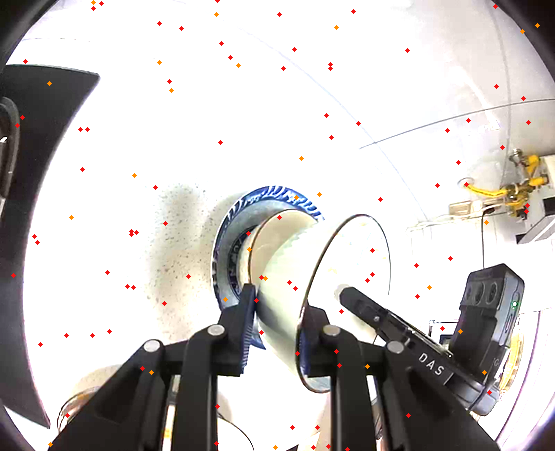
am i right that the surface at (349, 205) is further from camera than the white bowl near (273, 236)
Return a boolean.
true

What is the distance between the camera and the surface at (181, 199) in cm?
20.7 cm

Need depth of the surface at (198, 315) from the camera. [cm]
20.2 cm

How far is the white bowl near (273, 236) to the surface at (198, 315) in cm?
12.1 cm

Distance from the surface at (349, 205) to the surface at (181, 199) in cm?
33.1 cm

